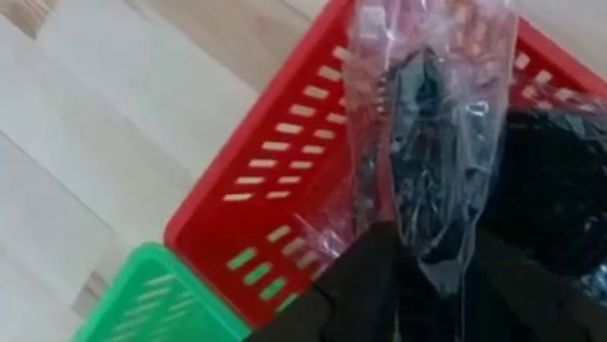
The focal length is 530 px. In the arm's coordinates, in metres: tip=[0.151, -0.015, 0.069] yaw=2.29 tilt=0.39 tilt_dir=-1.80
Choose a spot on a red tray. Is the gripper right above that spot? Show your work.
Red tray: pixel (280, 166)
Spot straight below the gripper: (426, 240)
Gap right in the picture ≈ -0.054 m
Gap up in the picture ≈ 0.011 m
Picture right, in the arm's axes = (cos(yaw), sin(yaw)) = (cos(2.29), sin(2.29)) = (-0.659, 0.752)
Picture up, in the arm's axes = (-sin(yaw), cos(yaw)) = (-0.752, -0.659)
Move = gap right * picture right + gap up * picture up = -0.054 * (-0.659, 0.752) + 0.011 * (-0.752, -0.659) = (0.027, -0.048) m
Target = tip + move = (0.151, -0.015) + (0.027, -0.048) = (0.178, -0.063) m
Distance to move = sqrt(0.027^2 + (-0.048)^2) = 0.055 m
Lined up (within 0.02 m)? 0.055 >= 0.02, so no
